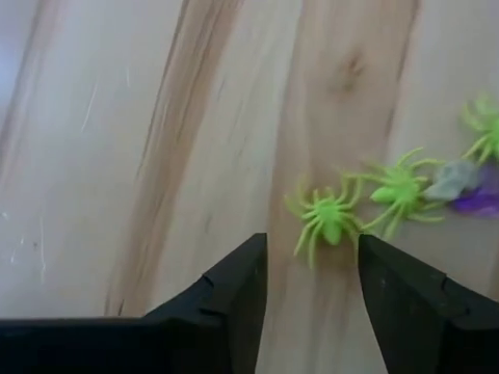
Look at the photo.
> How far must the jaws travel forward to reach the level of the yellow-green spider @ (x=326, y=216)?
10 millimetres
